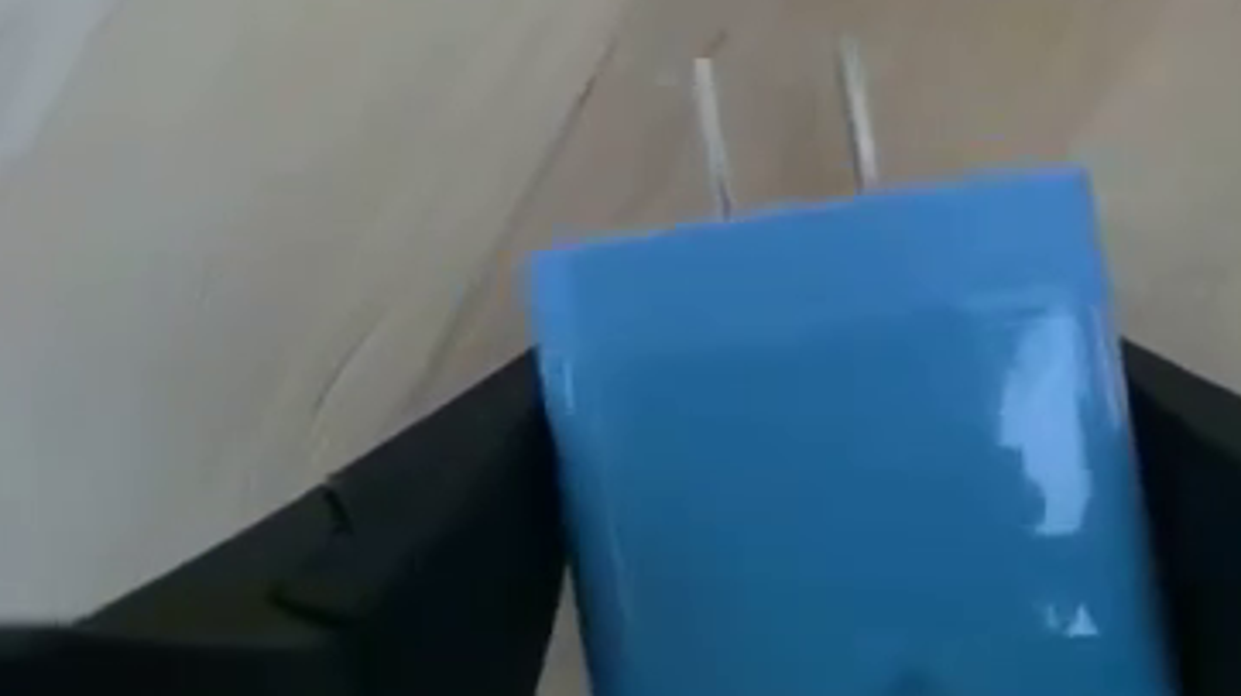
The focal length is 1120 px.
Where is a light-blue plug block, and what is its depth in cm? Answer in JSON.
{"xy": [875, 653], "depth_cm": 8.1}
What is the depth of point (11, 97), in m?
0.108
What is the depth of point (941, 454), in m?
0.082
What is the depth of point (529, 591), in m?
0.087
